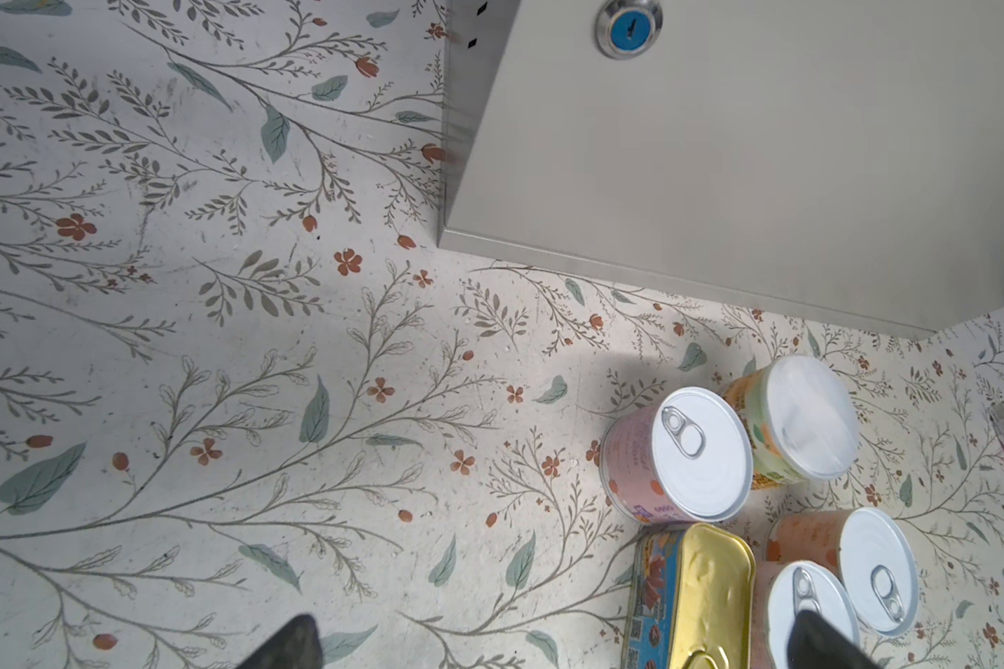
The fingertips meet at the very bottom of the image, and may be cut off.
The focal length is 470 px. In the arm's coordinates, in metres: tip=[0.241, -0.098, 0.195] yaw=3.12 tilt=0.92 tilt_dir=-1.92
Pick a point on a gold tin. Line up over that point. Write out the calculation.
Gold tin: at (689, 616)
Where the gripper would land: (411, 603)
Error right in the picture ≈ 0.142 m
Error up in the picture ≈ -0.008 m
Picture right, in the arm's axes = (cos(yaw), sin(yaw)) = (cos(3.12), sin(3.12)) = (-1.000, 0.022)
Picture up, in the arm's axes = (-sin(yaw), cos(yaw)) = (-0.022, -1.000)
Move = error right × picture right + error up × picture up = 0.142 × (-1.000, 0.022) + (-0.008) × (-0.022, -1.000) = (-0.142, 0.011) m
Target = tip + move = (0.241, -0.098) + (-0.142, 0.011) = (0.099, -0.087) m
Length of the move = √((-0.142)² + 0.011²) = 0.142 m
Lined up to begin with (within 0.02 m)? 0.142 ≥ 0.02, so no
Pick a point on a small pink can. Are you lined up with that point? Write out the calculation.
Small pink can: at (675, 469)
Where the gripper would land: (411, 603)
Error right in the picture ≈ 0.132 m
Error up in the picture ≈ 0.064 m
Picture right, in the arm's axes = (cos(yaw), sin(yaw)) = (cos(3.12), sin(3.12)) = (-1.000, 0.022)
Picture up, in the arm's axes = (-sin(yaw), cos(yaw)) = (-0.022, -1.000)
Move = error right × picture right + error up × picture up = 0.132 × (-1.000, 0.022) + 0.064 × (-0.022, -1.000) = (-0.133, -0.061) m
Target = tip + move = (0.241, -0.098) + (-0.133, -0.061) = (0.108, -0.159) m
Length of the move = √((-0.133)² + (-0.061)²) = 0.146 m
Lined up (within 0.02 m)? 0.146 ≥ 0.02, so no
